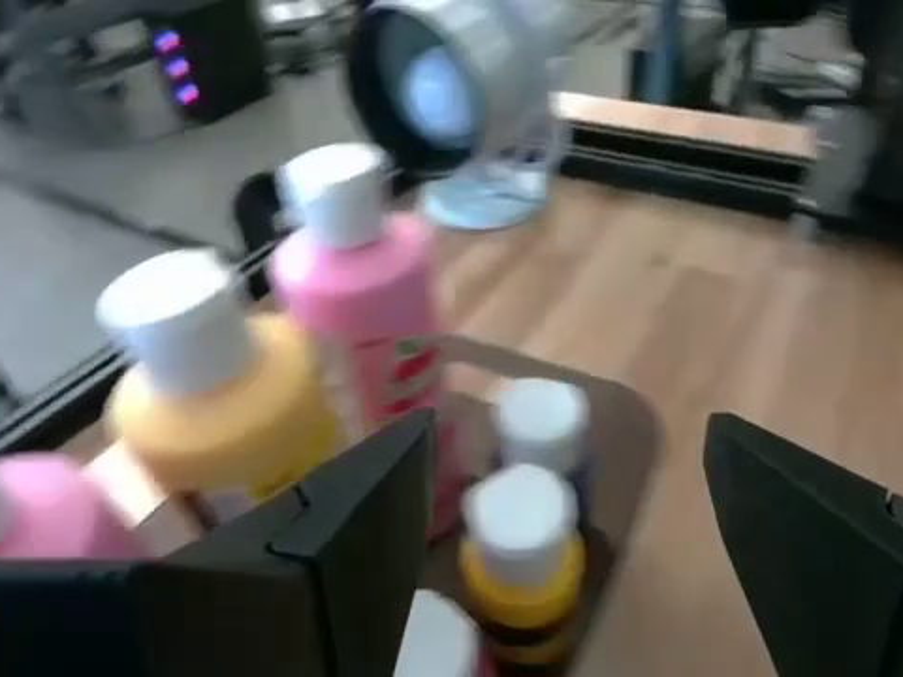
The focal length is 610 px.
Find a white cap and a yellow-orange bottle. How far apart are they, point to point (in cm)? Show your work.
White cap: at (170, 303), depth ≈ 12.8 cm
Yellow-orange bottle: at (221, 416), depth ≈ 13.8 cm
Offset across the image ≈ 2.6 cm
Depth offset = 13.8 − 12.8 = 1.0 cm
Straight-line distance = √(offset across the image² + depth offset²) = √(2.6² + 1.0²) = 2.8 cm
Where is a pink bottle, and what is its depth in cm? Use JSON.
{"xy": [350, 271], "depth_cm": 17.9}
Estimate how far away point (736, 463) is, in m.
0.090
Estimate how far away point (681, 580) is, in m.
0.250
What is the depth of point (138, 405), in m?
0.140
